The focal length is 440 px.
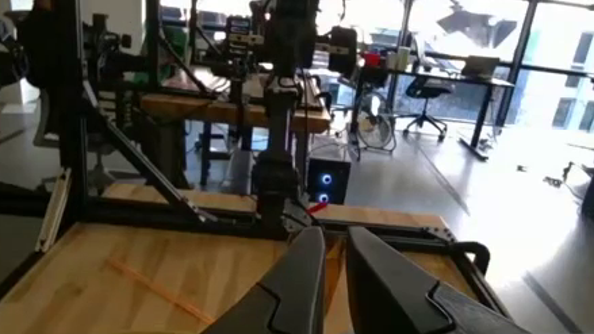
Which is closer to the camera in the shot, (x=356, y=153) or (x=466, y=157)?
(x=356, y=153)

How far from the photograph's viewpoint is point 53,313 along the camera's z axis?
0.582 meters

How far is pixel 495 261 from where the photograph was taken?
96.33 inches

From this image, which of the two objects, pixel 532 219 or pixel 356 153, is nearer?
pixel 532 219

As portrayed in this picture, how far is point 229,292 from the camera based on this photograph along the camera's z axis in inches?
26.31

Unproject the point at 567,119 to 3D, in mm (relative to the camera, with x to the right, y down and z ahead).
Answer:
(2832, -495, 4549)

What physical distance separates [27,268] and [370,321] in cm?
72.4

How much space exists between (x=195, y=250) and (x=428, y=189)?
2796 millimetres

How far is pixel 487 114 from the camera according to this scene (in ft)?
15.039

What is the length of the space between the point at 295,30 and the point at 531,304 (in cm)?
208.8

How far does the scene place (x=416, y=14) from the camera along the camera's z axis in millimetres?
4250

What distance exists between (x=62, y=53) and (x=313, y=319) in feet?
2.533

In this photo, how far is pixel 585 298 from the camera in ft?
7.213

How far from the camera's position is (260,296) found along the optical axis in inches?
2.75

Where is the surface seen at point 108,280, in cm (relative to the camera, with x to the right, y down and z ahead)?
(-28.2, 17.1, 65.8)

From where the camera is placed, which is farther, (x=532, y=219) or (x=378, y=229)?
(x=532, y=219)

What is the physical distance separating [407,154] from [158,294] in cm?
357.5

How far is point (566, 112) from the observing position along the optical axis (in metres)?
4.529

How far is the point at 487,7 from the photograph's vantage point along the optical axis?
423.7 cm

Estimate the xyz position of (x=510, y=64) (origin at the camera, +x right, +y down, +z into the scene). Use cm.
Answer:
(214.9, -103.2, 439.9)

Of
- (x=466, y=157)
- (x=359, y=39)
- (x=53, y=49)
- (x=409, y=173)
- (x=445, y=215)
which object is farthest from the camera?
(x=466, y=157)

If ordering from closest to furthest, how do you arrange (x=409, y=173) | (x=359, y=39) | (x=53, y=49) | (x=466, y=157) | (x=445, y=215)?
(x=359, y=39)
(x=53, y=49)
(x=445, y=215)
(x=409, y=173)
(x=466, y=157)

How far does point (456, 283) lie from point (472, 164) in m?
3.488
